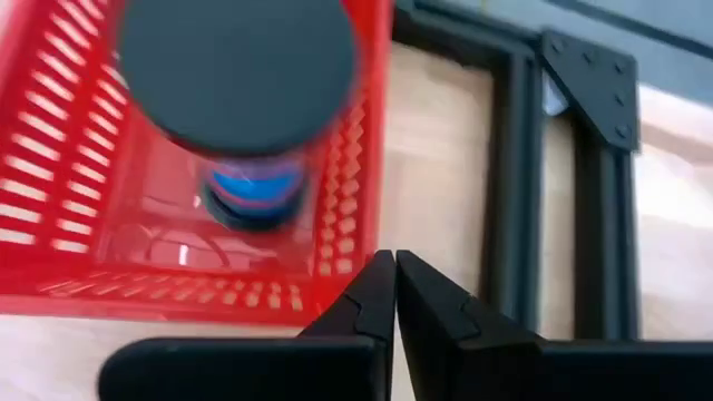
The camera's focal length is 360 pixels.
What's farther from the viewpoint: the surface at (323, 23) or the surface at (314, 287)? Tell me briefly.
The surface at (314, 287) is further away.

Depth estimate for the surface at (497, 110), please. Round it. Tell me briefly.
0.19 metres or so.

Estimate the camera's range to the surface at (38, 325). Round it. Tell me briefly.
I'd estimate 0.13 metres.

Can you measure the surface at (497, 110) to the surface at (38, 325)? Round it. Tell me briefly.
approx 0.22 metres

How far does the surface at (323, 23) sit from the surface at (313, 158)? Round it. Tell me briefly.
The distance is about 0.09 metres.

